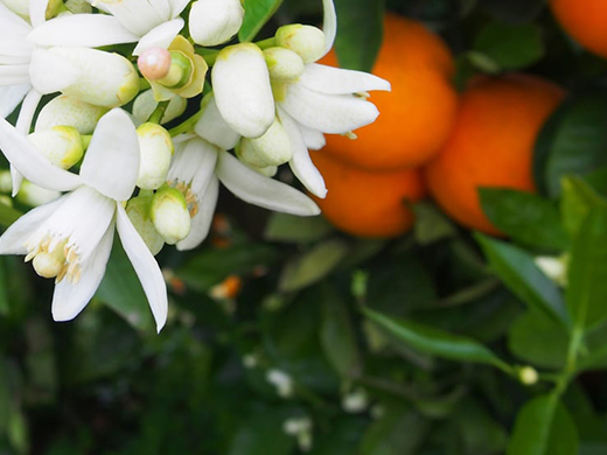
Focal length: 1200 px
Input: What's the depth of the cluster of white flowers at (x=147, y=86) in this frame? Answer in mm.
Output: 233mm
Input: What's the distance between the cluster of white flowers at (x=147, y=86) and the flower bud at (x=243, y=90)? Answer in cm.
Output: 2.4cm
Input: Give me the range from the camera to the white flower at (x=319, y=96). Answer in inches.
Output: 9.3in
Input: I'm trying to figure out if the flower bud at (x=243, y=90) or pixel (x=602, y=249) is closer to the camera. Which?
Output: the flower bud at (x=243, y=90)
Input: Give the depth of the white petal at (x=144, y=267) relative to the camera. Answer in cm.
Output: 22.1cm
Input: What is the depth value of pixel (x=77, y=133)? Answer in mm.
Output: 227mm
